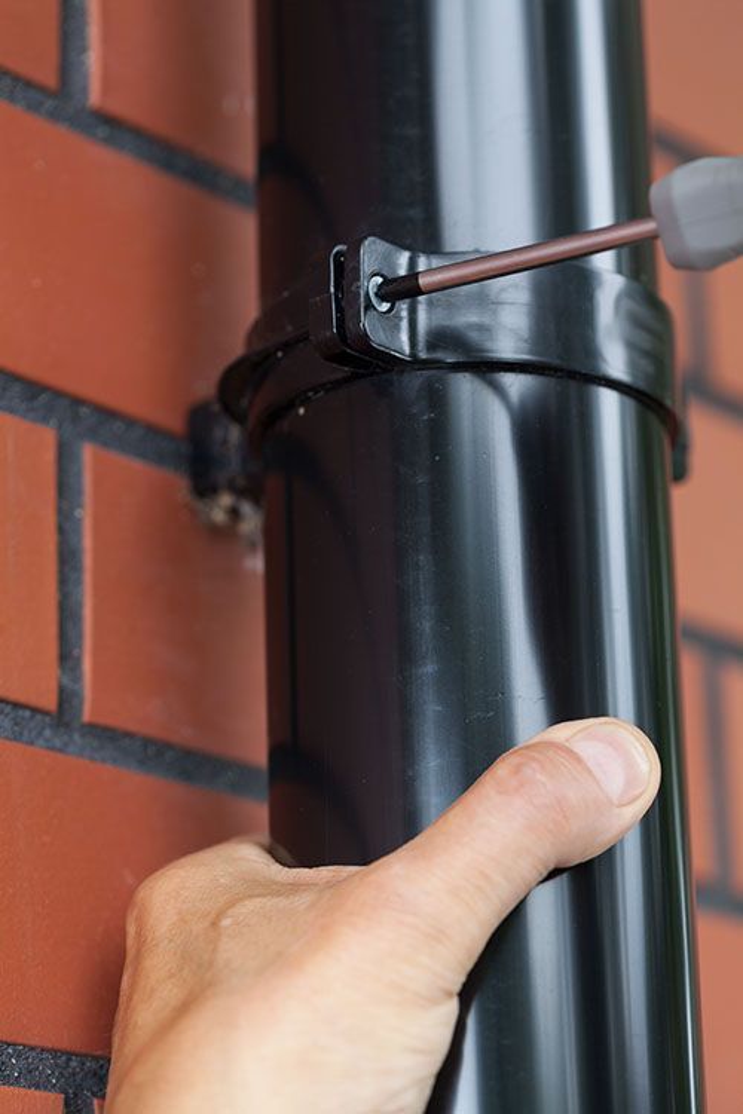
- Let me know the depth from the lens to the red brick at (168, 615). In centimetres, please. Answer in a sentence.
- That's 71.2 cm.
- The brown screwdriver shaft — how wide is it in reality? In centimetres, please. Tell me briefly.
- About 0.4 cm across.
